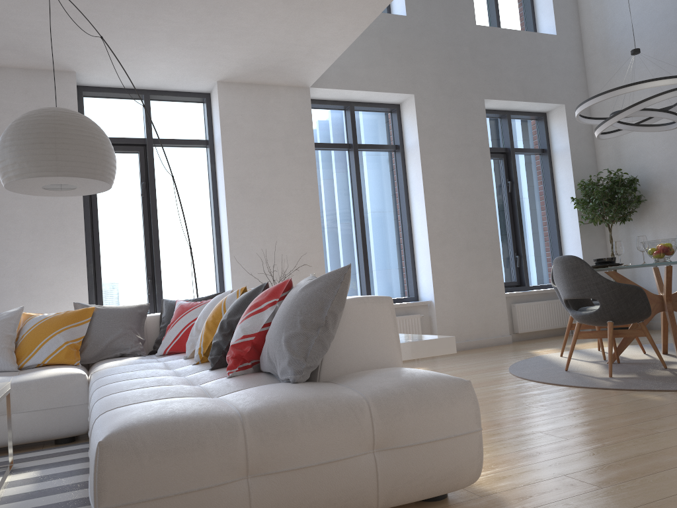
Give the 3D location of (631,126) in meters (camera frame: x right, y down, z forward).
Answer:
(2.47, -1.08, 4.95)

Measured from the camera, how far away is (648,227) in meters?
7.20

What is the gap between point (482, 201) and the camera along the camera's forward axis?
7056 mm

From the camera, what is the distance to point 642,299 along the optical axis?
13.7ft

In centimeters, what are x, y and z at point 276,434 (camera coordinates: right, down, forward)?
(-18, 54, 175)

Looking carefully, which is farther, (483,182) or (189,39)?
(483,182)

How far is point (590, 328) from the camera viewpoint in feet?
17.4

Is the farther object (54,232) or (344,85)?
(344,85)

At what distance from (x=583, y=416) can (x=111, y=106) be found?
5.15 metres

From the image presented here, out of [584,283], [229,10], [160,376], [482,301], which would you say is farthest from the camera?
[482,301]

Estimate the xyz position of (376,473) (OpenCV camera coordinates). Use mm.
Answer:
(120, 695, 1854)

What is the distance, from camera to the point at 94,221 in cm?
572

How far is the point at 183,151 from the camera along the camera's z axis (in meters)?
6.17

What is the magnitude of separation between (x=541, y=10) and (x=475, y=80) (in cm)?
183

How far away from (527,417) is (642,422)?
563mm

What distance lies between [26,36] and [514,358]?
5.08 metres

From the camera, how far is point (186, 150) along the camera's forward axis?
6.19 m

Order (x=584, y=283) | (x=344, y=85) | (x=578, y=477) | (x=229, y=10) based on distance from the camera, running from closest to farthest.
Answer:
(x=578, y=477), (x=584, y=283), (x=229, y=10), (x=344, y=85)

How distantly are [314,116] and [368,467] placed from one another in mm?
5470

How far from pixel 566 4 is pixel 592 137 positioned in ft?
6.01

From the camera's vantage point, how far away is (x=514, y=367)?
498cm

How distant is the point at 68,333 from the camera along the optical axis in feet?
13.3

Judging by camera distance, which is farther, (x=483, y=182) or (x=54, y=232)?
(x=483, y=182)
